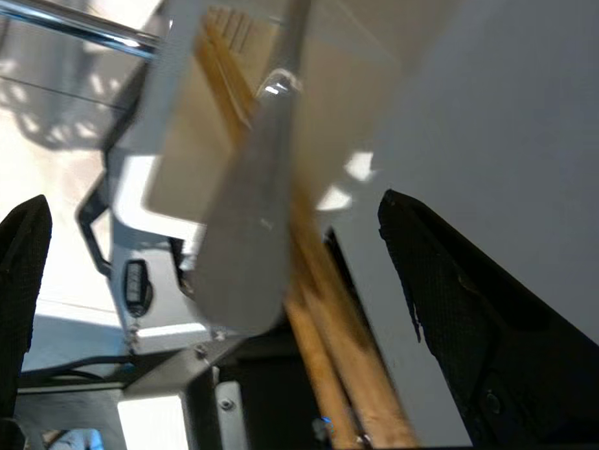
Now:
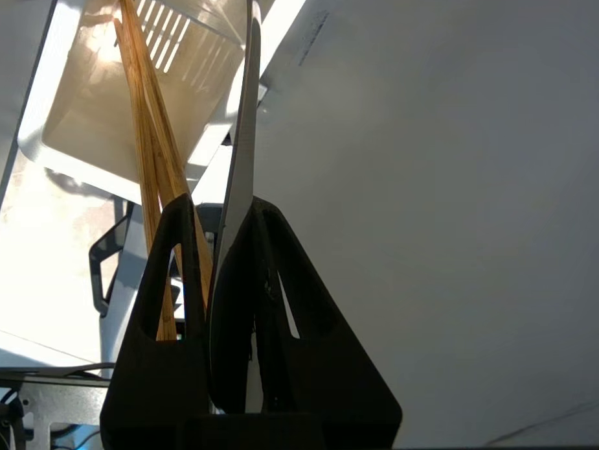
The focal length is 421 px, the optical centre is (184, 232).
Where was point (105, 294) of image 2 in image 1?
[106, 257]
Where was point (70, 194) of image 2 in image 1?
[54, 151]
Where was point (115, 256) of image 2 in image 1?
[105, 218]
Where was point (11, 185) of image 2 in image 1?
out of view
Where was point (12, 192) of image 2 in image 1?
out of view
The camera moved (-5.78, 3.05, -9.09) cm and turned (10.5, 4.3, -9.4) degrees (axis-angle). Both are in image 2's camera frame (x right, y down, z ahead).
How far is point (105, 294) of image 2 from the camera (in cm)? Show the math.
Same point in image 1: (106, 257)
Lens distortion: small
Corrected for the turn = (106, 257) rotated by (-10.5, -4.3, 9.4) degrees = (61, 320)
Disparity in x = 61 - 105 = -44 px
Pixels from centre = 61 - 184 = -123 px
Depth = (focal length * move right - pixels from centre * move ahead) / disparity = (421 * (-5.78) - (-123) * (-9.09)) / (-44) = (-2433.38 - 1118.07) / (-44) = -3551.45 / (-44) = 80.7 cm
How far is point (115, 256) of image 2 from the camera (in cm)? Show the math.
Same point in image 1: (105, 218)
Lens distortion: small
Corrected for the turn = (105, 218) rotated by (-10.5, -4.3, 9.4) degrees = (68, 280)
Disparity in x = 68 - 115 = -47 px
Pixels from centre = 68 - 184 = -116 px
Depth = (focal length * move right - pixels from centre * move ahead) / disparity = (421 * (-5.78) - (-116) * (-9.09)) / (-47) = (-2433.38 - 1054.44) / (-47) = -3487.82 / (-47) = 74.2 cm
